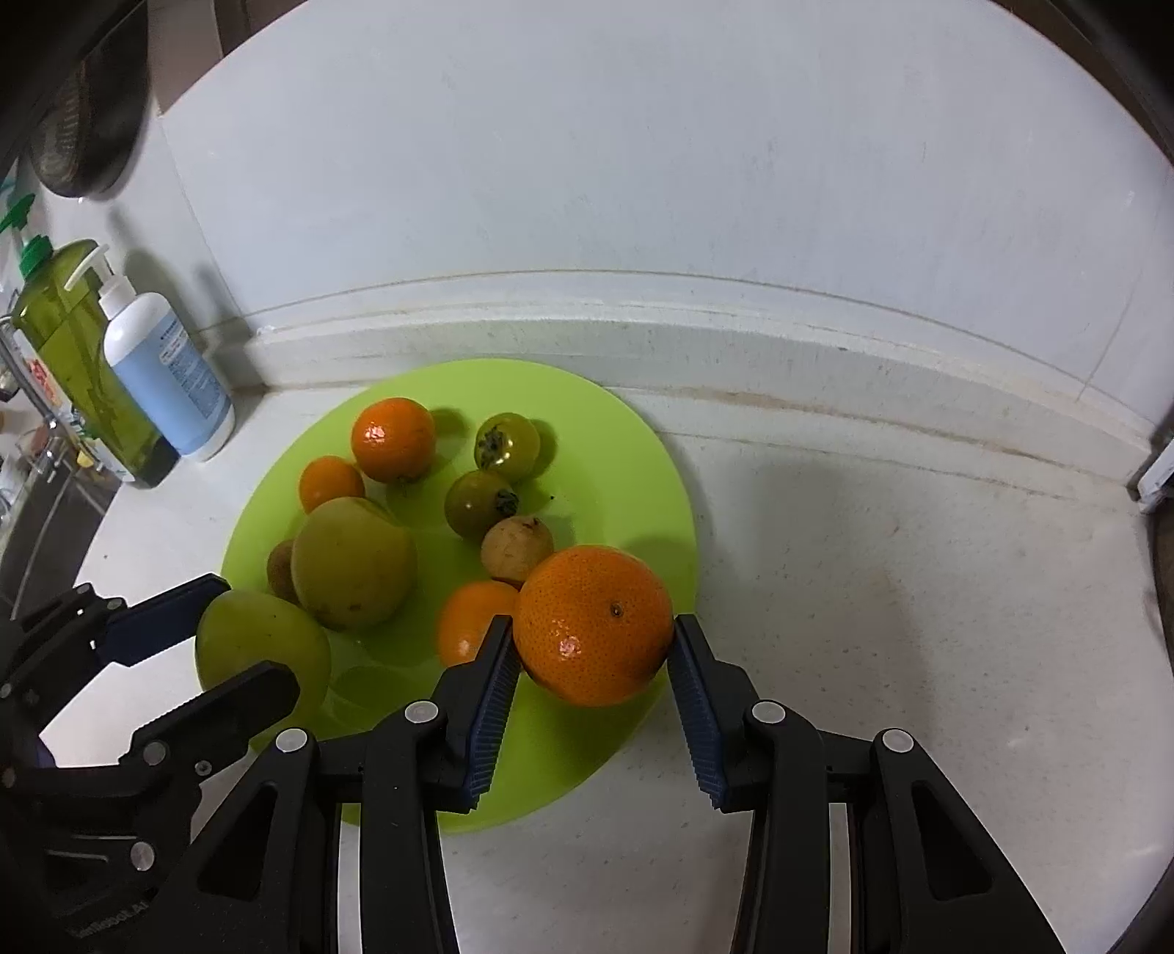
> If the large orange @ (593, 614) were stacked directly on top of the yellow-green fruit @ (352, 555), which way would the large orange @ (593, 614) have to shift sideways in the image: right or left?
A: left
B: right
A: left
> Which side edge of the frame is the yellow-green fruit @ (352, 555) closest to: right or left?
A: left
B: right
A: left
